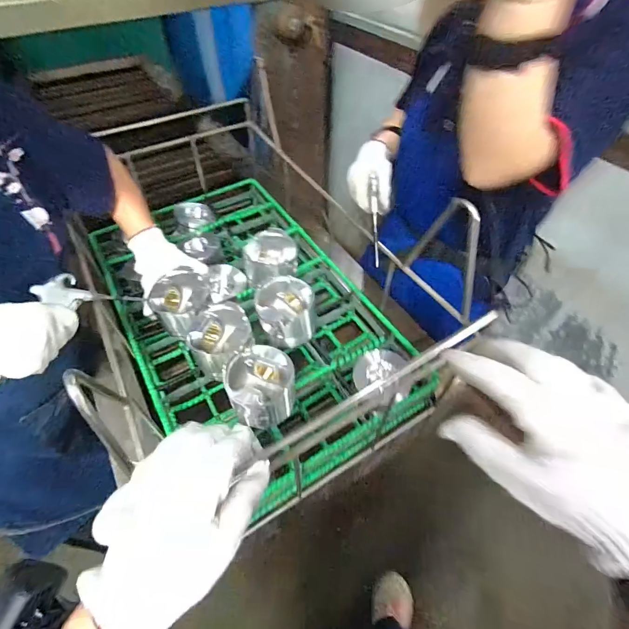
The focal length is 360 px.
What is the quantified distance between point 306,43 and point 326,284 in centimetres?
68.1

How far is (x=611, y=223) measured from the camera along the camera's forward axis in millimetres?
863

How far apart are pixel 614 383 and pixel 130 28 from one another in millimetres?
2164

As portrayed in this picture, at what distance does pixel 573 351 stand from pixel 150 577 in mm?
1176

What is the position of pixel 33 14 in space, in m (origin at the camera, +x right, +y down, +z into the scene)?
(-0.593, -0.633, 0.759)

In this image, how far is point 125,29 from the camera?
1.493 meters

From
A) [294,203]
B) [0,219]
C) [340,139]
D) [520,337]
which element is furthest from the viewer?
[340,139]

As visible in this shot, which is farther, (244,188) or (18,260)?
(244,188)

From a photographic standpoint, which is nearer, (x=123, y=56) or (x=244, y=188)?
(x=244, y=188)

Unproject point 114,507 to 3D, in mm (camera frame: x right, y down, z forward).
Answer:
(-149, 143, 267)

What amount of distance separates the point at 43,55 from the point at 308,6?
1.090 metres

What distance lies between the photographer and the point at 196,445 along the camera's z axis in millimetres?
294

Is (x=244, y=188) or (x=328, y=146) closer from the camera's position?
(x=244, y=188)

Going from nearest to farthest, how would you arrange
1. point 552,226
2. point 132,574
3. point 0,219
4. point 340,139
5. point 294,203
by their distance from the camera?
point 132,574 → point 0,219 → point 552,226 → point 294,203 → point 340,139

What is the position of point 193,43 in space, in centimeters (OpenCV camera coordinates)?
(-52.8, -118.6, 157.3)

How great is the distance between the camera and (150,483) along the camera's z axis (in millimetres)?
275

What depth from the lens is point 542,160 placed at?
0.423 metres

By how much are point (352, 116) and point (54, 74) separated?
1195mm

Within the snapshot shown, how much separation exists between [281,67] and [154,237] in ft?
2.165

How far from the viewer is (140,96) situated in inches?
66.21

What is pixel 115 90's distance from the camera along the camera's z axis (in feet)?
5.302

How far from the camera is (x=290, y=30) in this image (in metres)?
0.950

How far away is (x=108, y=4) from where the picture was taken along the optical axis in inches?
34.08
